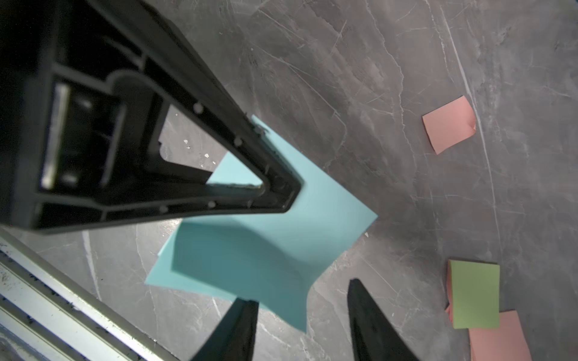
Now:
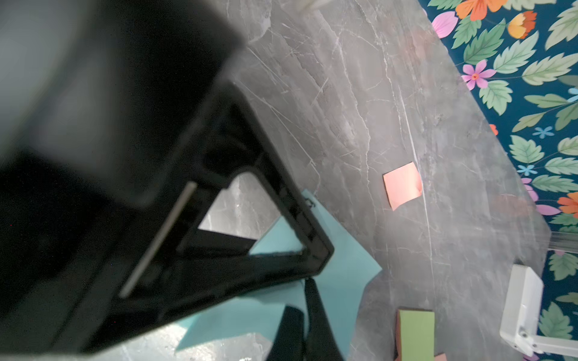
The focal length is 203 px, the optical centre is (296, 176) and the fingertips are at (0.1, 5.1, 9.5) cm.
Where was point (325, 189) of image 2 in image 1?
[353, 138]
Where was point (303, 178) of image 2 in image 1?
[328, 130]
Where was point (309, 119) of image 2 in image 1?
[330, 69]
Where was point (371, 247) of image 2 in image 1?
[411, 195]
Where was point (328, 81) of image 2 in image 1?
[347, 23]
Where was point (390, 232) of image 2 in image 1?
[435, 179]
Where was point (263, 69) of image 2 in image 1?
[277, 28]
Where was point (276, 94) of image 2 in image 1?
[292, 51]
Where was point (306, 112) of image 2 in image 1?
[325, 62]
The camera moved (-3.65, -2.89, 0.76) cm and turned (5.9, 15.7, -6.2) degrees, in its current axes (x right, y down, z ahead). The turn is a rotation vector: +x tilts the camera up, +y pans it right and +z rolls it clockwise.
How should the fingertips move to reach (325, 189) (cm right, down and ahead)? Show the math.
Match in image 1: (353, 138)
Lens distortion: small
Corrected for the turn = (353, 138) rotated by (-5.9, -15.7, 6.2) degrees = (298, 164)
Parallax in x = 298 - 325 = -27 px
Pixels from centre = 298 - 296 = 2 px
Depth = (focal length * move right - pixels from centre * move ahead) / parallax = (203 * (-3.65) - 2 * 0.76) / (-27) = (-740.95 - 1.52) / (-27) = -742.47 / (-27) = 27.5 cm
Right of the camera ~ 4.0 cm
Down from the camera ~ 1.6 cm
Offset = (right, down, depth) - fingertips = (4.0, 1.6, 27.5) - (0.1, 5.1, 9.5) = (3.9, -3.5, 18.0) cm
Is that point where the fingertips would close? no
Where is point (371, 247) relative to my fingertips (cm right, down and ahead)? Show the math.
Match in image 1: (411, 195)
Lens distortion: small
Corrected for the turn = (411, 195) rotated by (-5.9, -15.7, 6.2) degrees = (344, 222)
Parallax in x = 344 - 371 = -27 px
Pixels from centre = 344 - 296 = 48 px
Depth = (focal length * move right - pixels from centre * move ahead) / parallax = (203 * (-3.65) - 48 * 0.76) / (-27) = (-740.95 - 36.48) / (-27) = -777.43 / (-27) = 28.8 cm
Right of the camera ~ 10.6 cm
Down from the camera ~ 9.4 cm
Offset = (right, down, depth) - fingertips = (10.6, 9.4, 28.8) - (0.1, 5.1, 9.5) = (10.5, 4.3, 19.3) cm
Is that point where the fingertips would close? no
